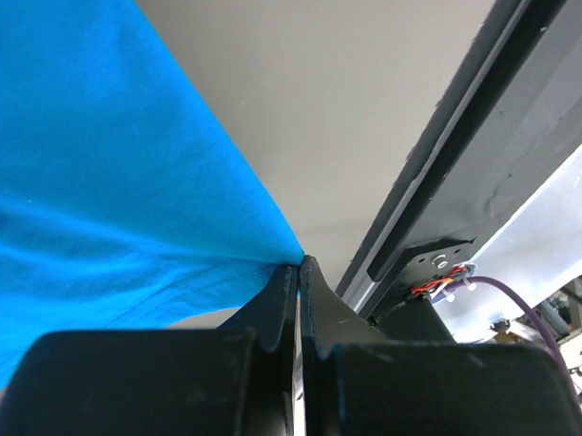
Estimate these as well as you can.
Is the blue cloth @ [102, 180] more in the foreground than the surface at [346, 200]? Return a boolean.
true
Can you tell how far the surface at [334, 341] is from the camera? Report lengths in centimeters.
I'd estimate 7.0 cm.
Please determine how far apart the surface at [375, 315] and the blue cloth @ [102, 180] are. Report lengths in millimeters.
roughly 289 mm
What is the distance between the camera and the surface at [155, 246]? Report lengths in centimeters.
Close to 16.0 cm.
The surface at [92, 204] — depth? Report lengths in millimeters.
About 137 mm from the camera.
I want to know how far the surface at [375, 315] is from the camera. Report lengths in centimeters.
Roughly 35.6 cm.
